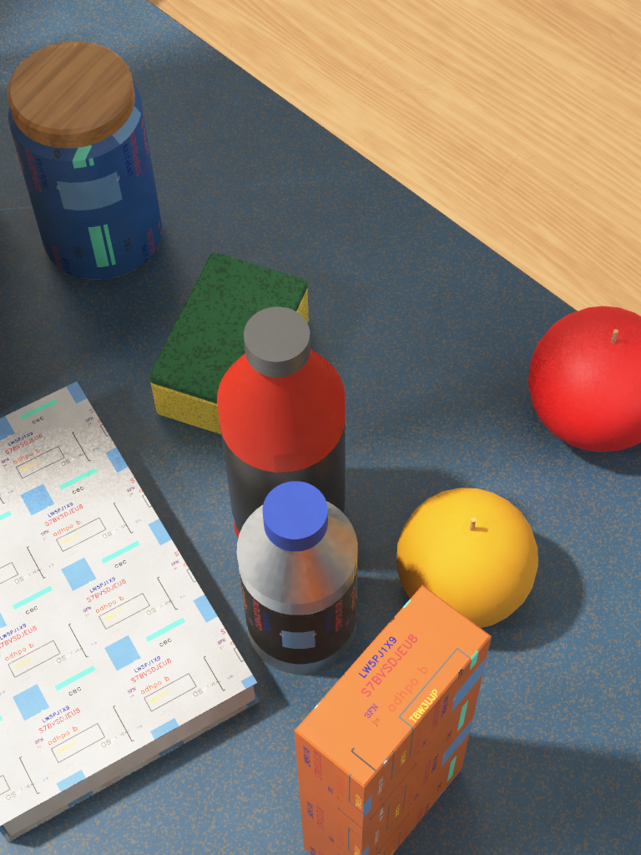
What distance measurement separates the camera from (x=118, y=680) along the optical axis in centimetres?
75.0

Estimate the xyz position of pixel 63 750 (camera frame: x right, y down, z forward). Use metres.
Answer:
(-0.127, 0.159, 0.732)

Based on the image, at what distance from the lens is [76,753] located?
0.731 metres

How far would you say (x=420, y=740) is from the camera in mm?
607

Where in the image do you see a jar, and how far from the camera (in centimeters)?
(85,159), 81.0 centimeters

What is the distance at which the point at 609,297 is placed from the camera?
1.990 meters

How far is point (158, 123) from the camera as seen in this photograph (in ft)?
3.197

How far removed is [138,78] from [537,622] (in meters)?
0.461

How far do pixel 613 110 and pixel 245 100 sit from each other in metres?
1.291

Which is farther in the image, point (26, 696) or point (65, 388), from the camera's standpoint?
point (65, 388)

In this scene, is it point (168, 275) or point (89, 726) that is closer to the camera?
point (89, 726)

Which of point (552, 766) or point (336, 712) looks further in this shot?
point (552, 766)

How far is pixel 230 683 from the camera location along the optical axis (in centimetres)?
74.9

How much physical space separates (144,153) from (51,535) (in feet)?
0.741

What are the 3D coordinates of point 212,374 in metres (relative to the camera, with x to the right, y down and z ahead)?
(-0.060, -0.030, 0.827)

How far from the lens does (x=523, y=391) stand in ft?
2.843

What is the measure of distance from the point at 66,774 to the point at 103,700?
4.1cm

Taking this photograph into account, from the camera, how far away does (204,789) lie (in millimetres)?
749

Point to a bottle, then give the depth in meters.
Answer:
(299, 579), 0.694 meters
